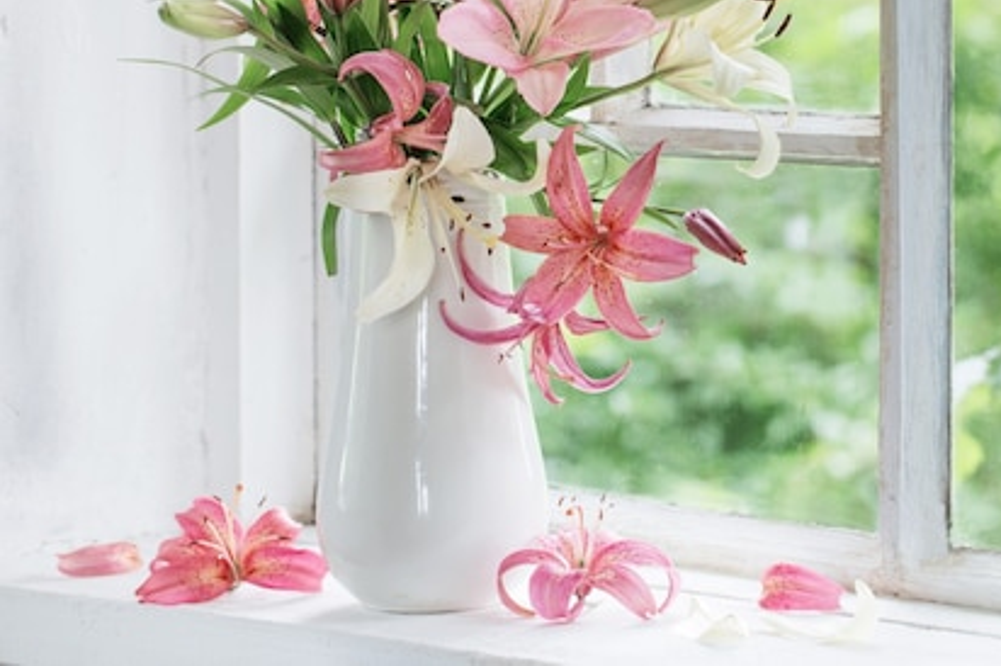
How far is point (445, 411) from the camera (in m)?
2.339
